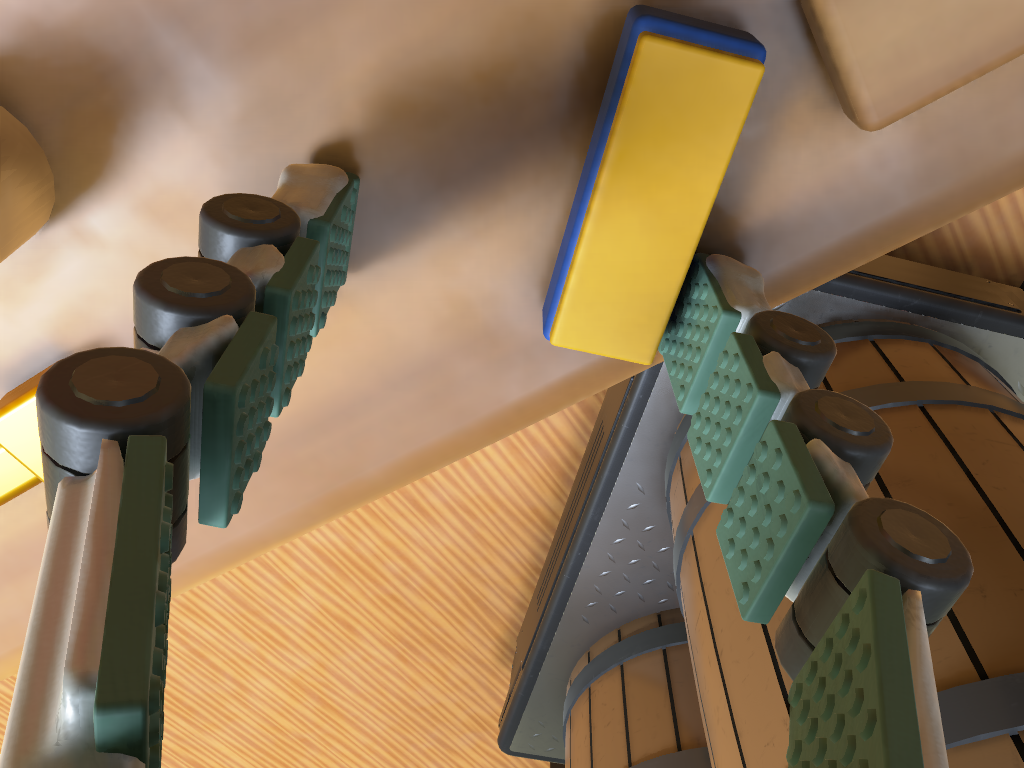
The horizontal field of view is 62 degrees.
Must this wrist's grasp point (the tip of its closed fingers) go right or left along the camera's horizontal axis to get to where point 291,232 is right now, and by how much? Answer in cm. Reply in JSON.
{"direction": "left", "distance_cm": 3.4}

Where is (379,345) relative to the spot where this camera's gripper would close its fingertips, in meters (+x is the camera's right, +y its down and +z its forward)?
(-0.028, 0.006, 0.026)

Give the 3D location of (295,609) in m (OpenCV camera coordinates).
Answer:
(-0.335, 0.349, 1.305)

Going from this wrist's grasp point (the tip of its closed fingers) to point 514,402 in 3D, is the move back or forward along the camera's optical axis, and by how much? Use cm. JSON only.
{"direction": "forward", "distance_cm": 3.4}

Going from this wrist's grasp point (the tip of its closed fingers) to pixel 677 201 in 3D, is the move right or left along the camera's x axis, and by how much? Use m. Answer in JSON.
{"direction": "right", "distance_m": 0.027}

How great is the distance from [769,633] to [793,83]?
52.8 cm

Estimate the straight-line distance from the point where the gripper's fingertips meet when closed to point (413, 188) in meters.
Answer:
0.031

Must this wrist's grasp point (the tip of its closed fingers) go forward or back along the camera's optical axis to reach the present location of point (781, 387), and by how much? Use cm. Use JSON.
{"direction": "back", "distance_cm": 2.5}

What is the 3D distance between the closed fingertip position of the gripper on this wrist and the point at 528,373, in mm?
32

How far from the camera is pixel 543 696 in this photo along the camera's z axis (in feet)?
3.802

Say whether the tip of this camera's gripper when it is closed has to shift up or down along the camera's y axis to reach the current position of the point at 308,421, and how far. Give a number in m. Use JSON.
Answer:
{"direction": "down", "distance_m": 0.022}

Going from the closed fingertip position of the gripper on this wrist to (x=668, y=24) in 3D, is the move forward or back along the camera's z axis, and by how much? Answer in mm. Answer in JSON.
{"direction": "back", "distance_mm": 19}

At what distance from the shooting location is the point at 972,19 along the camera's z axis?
12.8 cm

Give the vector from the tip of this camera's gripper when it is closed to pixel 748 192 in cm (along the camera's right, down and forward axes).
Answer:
(4.3, -2.2, 0.7)

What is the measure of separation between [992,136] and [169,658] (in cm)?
146.8

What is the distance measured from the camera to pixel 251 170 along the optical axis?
15.5 cm

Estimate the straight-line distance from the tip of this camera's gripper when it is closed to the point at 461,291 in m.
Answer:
0.023

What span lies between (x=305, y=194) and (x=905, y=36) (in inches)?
3.83

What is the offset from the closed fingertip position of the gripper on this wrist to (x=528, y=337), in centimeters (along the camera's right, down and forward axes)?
(0.3, 0.4, 2.5)

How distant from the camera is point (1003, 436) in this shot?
0.655 meters
